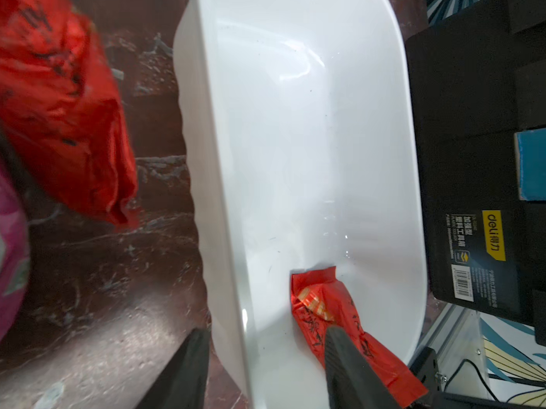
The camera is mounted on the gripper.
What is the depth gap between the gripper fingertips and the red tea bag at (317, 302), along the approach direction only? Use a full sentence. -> The gripper's remaining advance to be level with the red tea bag at (317, 302) is 3.0 in.
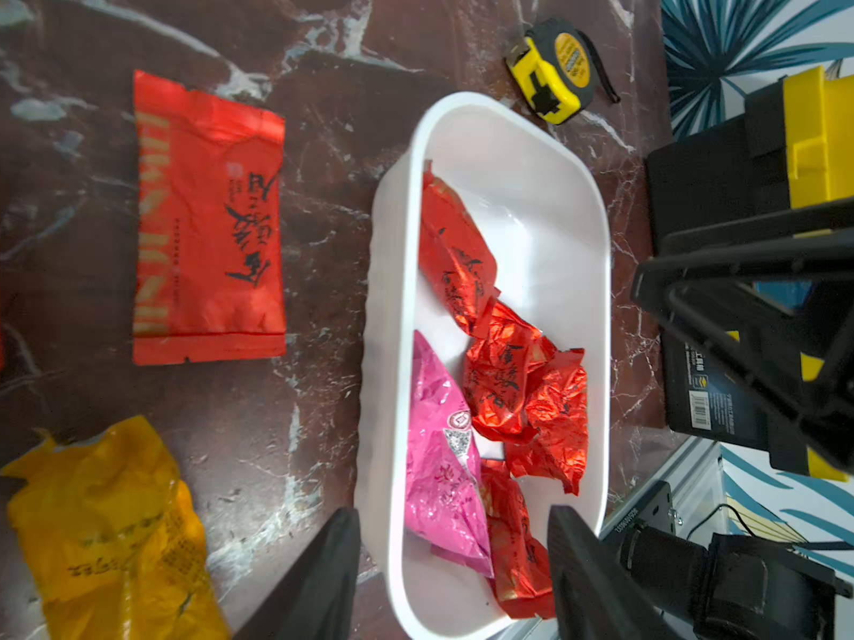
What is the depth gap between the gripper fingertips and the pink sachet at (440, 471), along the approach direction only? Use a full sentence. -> The gripper's remaining advance to be level with the pink sachet at (440, 471) is 2.6 in.
